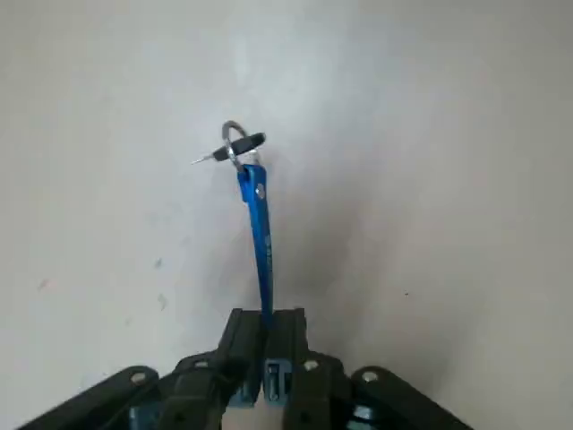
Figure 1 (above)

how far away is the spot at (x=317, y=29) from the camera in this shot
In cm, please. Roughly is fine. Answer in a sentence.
From where the picture was taken, the spot at (x=317, y=29) is about 27 cm away.

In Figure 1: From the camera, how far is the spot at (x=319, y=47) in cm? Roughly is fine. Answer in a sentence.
The camera is separated from the spot at (x=319, y=47) by 27 cm.

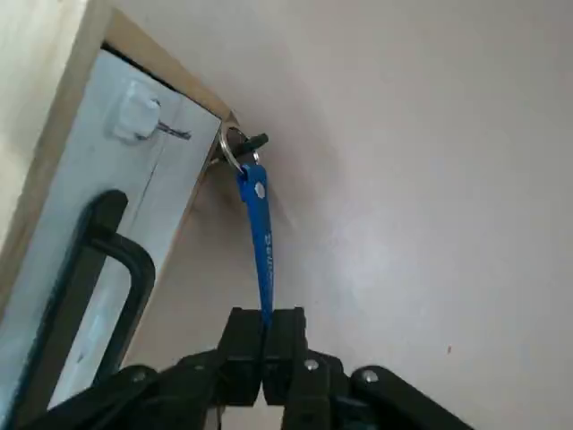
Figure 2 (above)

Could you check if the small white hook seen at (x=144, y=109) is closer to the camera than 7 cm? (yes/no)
no

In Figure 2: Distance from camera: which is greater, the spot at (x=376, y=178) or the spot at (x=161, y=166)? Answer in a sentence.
As for the spot at (x=376, y=178) and the spot at (x=161, y=166), the farther away is the spot at (x=376, y=178).

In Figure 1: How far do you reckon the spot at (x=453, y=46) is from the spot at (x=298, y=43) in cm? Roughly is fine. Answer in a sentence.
The real-world distance between the spot at (x=453, y=46) and the spot at (x=298, y=43) is approximately 13 cm.

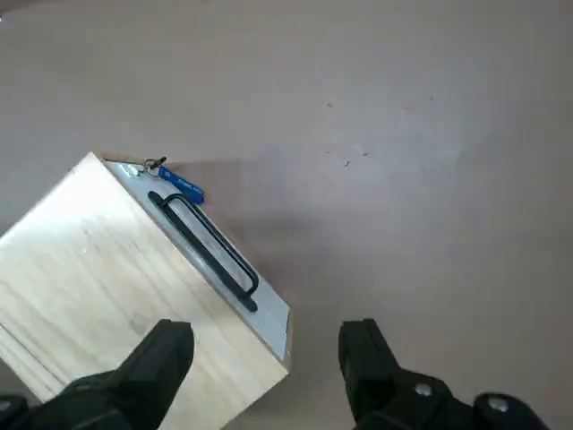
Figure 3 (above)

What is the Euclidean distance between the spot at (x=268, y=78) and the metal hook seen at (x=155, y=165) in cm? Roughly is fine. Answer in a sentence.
The distance of the spot at (x=268, y=78) from the metal hook seen at (x=155, y=165) is about 24 cm.

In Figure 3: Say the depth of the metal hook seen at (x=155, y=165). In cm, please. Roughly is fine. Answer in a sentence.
From the look of it, the metal hook seen at (x=155, y=165) is 50 cm from the camera.

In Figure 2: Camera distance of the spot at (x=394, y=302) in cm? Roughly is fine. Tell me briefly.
The scene depth at the spot at (x=394, y=302) is 32 cm.

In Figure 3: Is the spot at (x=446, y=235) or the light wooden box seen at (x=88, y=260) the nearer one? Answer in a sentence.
Depth-wise, of the spot at (x=446, y=235) and the light wooden box seen at (x=88, y=260), the nearer is the light wooden box seen at (x=88, y=260).

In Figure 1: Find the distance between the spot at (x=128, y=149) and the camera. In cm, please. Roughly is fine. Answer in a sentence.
In camera coordinates, the spot at (x=128, y=149) has a depth of 28 cm.

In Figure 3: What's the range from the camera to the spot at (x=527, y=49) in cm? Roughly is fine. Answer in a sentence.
The distance between the lens and the spot at (x=527, y=49) is 56 cm.

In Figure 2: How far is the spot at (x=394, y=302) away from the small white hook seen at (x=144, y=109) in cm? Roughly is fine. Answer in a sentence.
The real-world distance between the spot at (x=394, y=302) and the small white hook seen at (x=144, y=109) is approximately 27 cm.

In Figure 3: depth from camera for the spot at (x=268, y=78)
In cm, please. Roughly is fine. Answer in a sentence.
The spot at (x=268, y=78) appears at a camera distance of 58 cm.

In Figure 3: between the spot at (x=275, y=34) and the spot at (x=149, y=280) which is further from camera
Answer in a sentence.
Of the spot at (x=275, y=34) and the spot at (x=149, y=280), the more remote from the camera is the spot at (x=275, y=34).

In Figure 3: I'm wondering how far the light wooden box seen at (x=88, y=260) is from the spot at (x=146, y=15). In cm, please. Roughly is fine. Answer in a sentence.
As the crow flies, the spot at (x=146, y=15) to the light wooden box seen at (x=88, y=260) is 43 cm.

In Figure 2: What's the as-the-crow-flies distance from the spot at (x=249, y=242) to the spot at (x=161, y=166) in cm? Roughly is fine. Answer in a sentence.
The segment joining the spot at (x=249, y=242) and the spot at (x=161, y=166) has a length of 13 cm.

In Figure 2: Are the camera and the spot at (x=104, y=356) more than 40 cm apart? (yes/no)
no

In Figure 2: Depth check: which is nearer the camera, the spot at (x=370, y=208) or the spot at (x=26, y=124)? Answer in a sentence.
Of the spot at (x=26, y=124) and the spot at (x=370, y=208), the one nearer the lens is the spot at (x=26, y=124).

